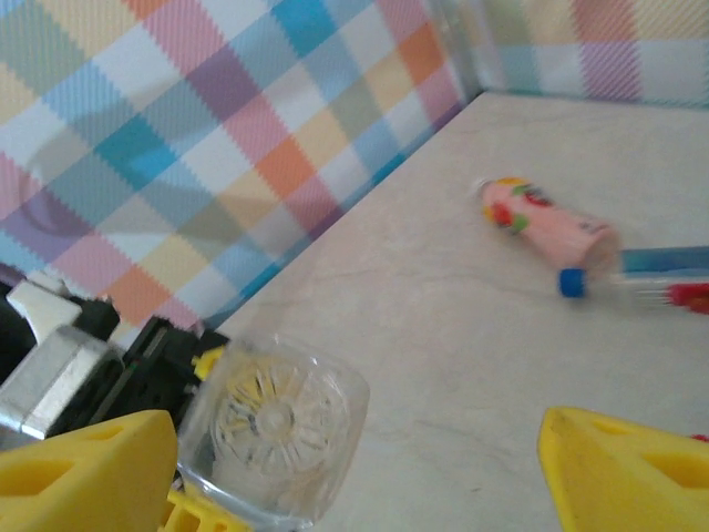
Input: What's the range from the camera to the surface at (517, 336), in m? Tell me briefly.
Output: The z-distance from the camera to the surface at (517, 336) is 0.471 metres.
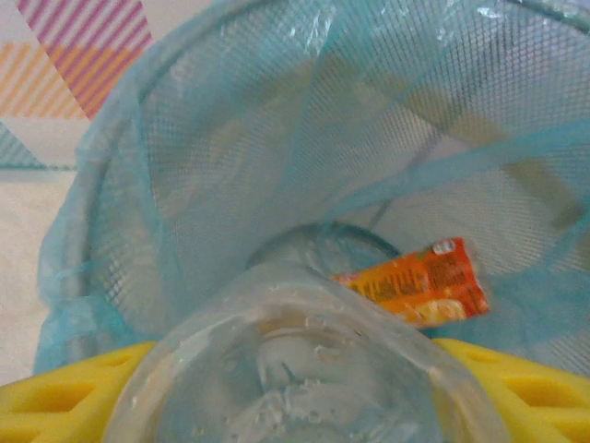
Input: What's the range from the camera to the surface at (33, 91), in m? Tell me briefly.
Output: The z-distance from the camera to the surface at (33, 91) is 0.325 metres.
